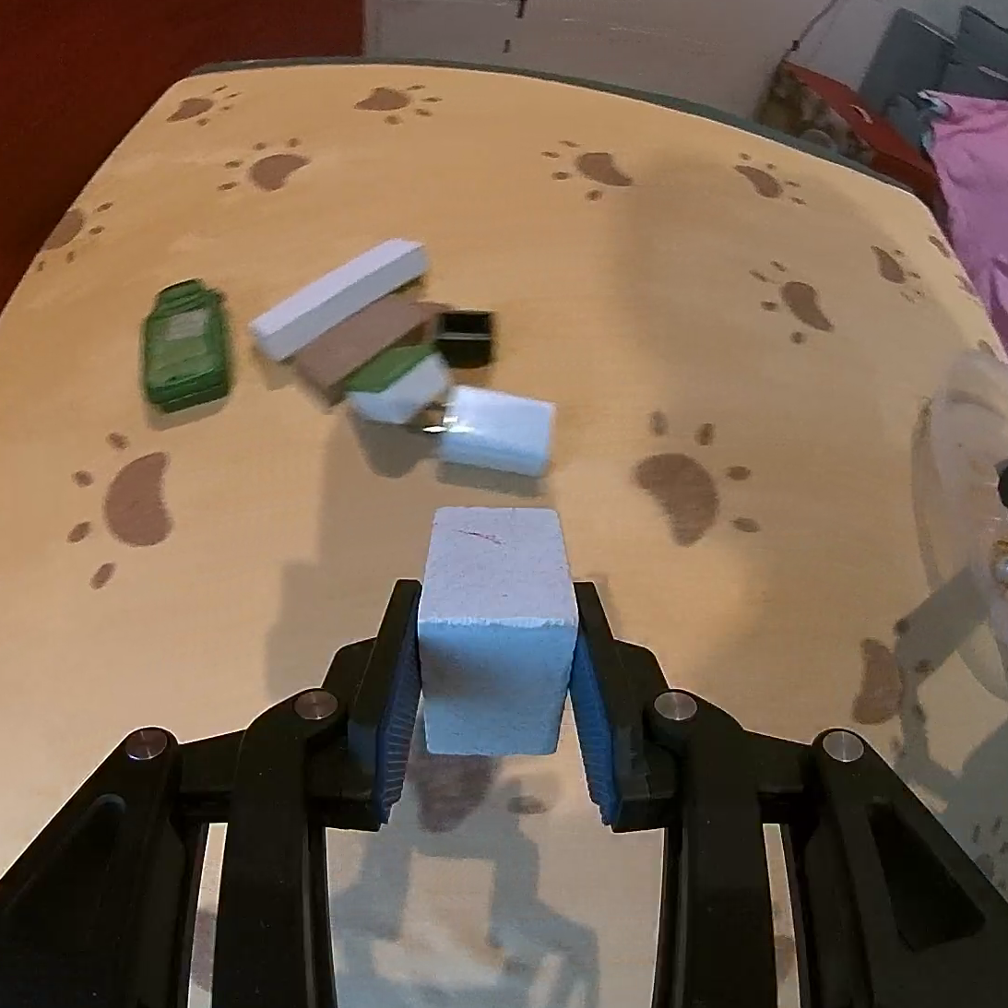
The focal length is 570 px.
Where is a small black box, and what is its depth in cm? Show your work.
Position in the image: (468, 337)
Edge pixels: (434, 339), (493, 339)
Apparent span = 493 - 434 = 59 px
Physical span ~ 2.6 cm
Depth = focal length * physical span / apparent span = 570 * 2.6 / 59 = 25.1 cm
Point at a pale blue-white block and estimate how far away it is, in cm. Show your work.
Position in the image: (495, 619)
Edge pixels: (417, 631), (577, 634)
Apparent span = sqrt((577 - 417)**2 + (634 - 631)**2) = 160 px
Physical span ~ 2.9 cm
Depth = focal length * physical span / apparent span = 570 * 2.9 / 160 = 10.3 cm
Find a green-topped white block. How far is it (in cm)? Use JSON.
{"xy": [398, 384], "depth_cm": 21.4}
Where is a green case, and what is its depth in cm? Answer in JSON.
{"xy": [186, 347], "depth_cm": 23.0}
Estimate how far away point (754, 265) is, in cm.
32.9
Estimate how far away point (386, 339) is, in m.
0.249
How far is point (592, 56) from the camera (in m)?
1.340
